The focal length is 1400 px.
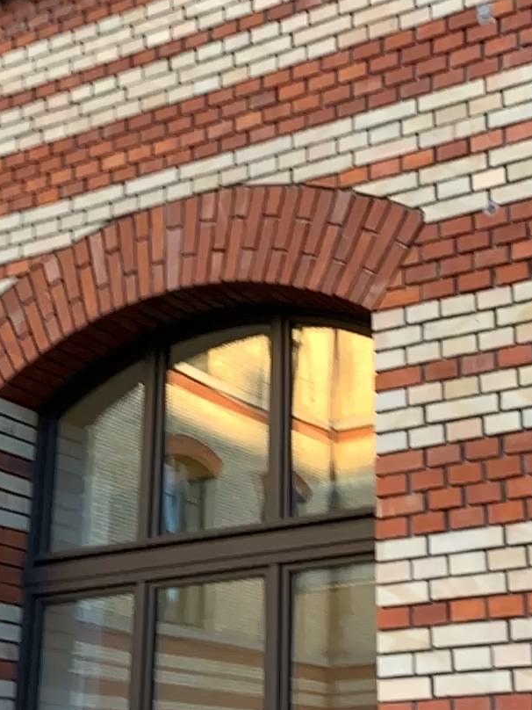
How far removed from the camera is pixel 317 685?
4.73 meters

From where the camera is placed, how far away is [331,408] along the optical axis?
4.92 metres

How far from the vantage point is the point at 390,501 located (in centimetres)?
443

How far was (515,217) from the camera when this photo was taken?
448 centimetres

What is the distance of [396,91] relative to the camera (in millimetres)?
4894

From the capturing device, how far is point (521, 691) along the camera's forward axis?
400cm
